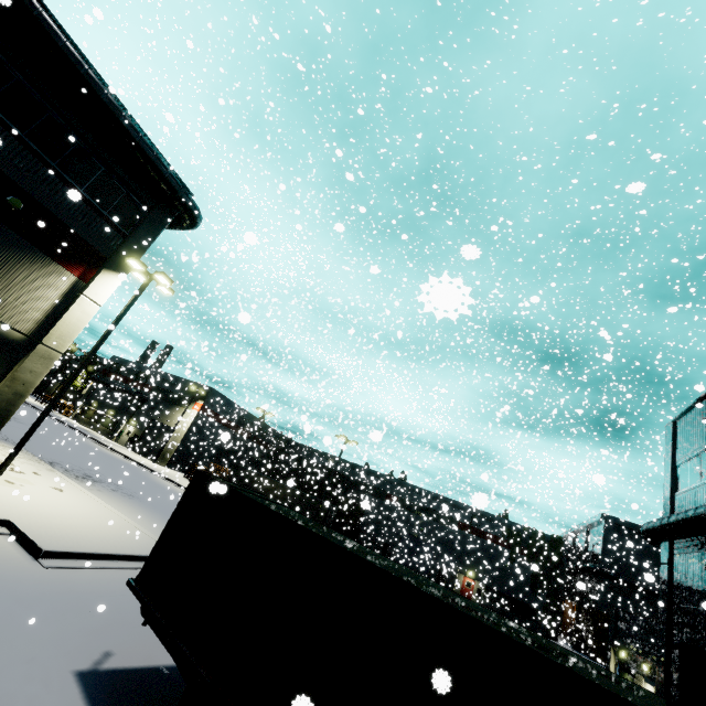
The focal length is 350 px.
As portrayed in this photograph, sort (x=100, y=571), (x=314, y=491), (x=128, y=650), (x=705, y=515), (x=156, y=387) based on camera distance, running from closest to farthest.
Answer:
(x=128, y=650)
(x=100, y=571)
(x=705, y=515)
(x=314, y=491)
(x=156, y=387)

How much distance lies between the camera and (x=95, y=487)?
19.4 meters

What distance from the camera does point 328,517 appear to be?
134ft

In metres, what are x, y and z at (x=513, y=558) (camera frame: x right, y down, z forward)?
(20.66, 26.48, 45.44)

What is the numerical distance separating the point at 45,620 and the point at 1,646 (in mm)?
1202

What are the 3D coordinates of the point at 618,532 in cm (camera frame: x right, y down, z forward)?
(3305, 2233, 4397)

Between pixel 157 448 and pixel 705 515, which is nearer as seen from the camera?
pixel 705 515

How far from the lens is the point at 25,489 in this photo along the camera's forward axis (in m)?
13.2

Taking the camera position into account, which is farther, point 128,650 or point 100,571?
point 100,571

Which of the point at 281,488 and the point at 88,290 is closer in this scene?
the point at 88,290

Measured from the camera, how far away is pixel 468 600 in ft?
16.9

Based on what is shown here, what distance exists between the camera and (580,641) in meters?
43.2

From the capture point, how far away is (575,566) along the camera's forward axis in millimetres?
49469

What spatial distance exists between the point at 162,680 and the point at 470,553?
162 ft

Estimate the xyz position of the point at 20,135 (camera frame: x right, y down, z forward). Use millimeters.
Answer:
(-11998, -7859, 12734)

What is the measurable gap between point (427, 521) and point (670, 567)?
36997 mm

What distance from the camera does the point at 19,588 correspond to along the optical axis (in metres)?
7.61

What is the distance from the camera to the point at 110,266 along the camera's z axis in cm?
1595

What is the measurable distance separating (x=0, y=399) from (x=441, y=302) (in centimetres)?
1863

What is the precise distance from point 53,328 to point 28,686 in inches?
521

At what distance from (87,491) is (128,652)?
12198 millimetres

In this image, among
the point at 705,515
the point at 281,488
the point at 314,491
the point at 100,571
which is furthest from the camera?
the point at 314,491

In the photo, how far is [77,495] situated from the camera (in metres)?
15.2
